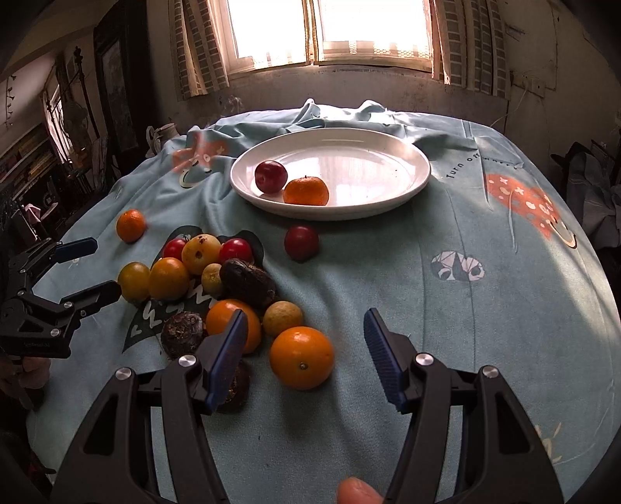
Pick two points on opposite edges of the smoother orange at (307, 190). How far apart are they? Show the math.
Physical span ≈ 4.3 cm
Edge pixels: (284, 189), (328, 191)
Span in pixels = √((328 - 284)² + (191 - 189)²) = 44 px
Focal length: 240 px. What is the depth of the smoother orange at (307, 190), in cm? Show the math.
Distance from the camera = focal length × physical span / span in pixels = 240 × 4.3 / 44 = 23.5 cm
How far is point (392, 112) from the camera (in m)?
0.516
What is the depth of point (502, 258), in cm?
16.4
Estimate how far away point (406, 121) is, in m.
0.463
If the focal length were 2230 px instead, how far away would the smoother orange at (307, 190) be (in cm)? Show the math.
Distance from the camera = focal length × physical span / span in pixels = 2230 × 4.3 / 44 = 217.9 cm
